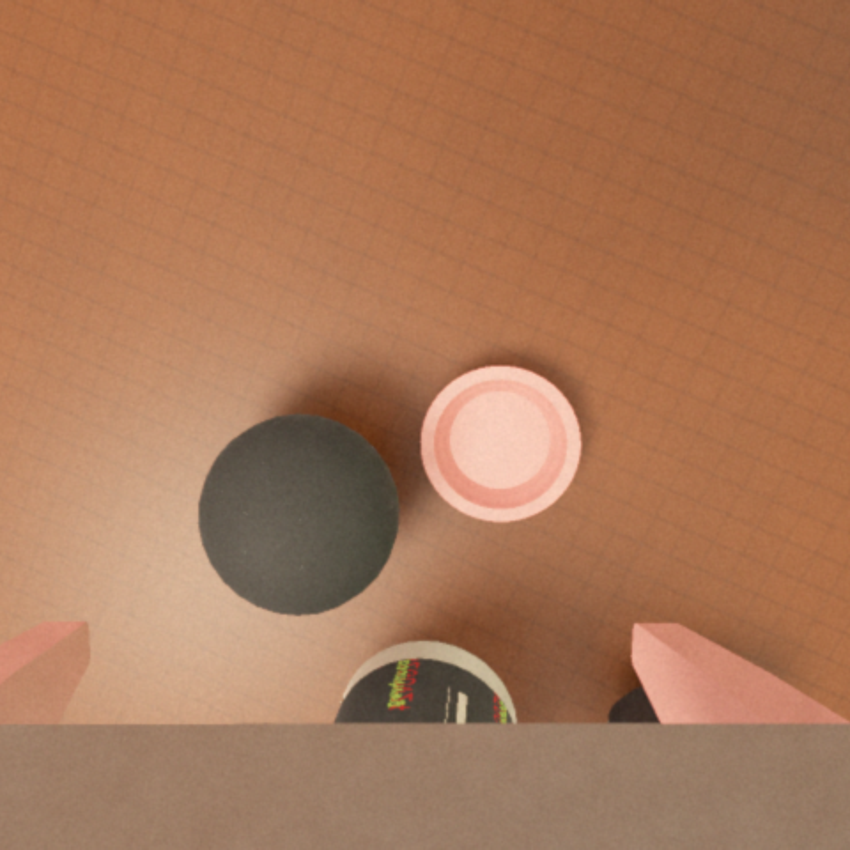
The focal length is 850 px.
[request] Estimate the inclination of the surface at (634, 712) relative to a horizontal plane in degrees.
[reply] 90
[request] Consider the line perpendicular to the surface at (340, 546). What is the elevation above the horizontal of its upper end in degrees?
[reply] 54
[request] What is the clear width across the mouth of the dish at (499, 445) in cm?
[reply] 5
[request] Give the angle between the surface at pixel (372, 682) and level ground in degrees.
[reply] 90
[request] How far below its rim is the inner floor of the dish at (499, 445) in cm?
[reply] 1
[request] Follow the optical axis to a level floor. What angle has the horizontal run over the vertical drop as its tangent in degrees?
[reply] 11
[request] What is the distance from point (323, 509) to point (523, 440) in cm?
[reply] 9
